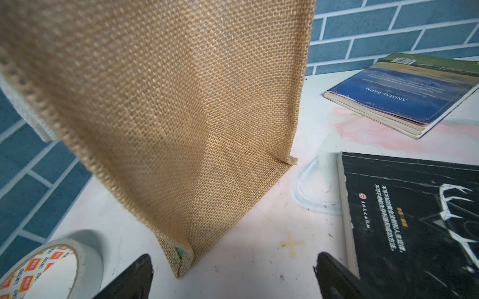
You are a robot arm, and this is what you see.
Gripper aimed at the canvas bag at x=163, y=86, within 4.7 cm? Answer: no
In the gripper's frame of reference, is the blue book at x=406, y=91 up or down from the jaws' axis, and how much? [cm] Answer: For the arm to point straight at the blue book at x=406, y=91, its up/down shift in the gripper frame is 5.4 cm up.
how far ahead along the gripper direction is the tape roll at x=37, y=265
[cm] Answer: Around 4.6 cm forward.
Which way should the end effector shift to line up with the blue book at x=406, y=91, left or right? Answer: Confirmed: right.
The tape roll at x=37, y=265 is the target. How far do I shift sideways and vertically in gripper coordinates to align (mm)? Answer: It's 209 mm to the left and 87 mm down in the gripper's frame.
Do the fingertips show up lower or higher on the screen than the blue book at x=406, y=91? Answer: The fingertips are lower in the shot.
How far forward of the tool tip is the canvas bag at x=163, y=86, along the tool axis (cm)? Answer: The canvas bag at x=163, y=86: 3.2 cm.
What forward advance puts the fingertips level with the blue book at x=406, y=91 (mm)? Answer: 211 mm along the approach axis.
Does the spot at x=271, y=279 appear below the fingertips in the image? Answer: Yes.
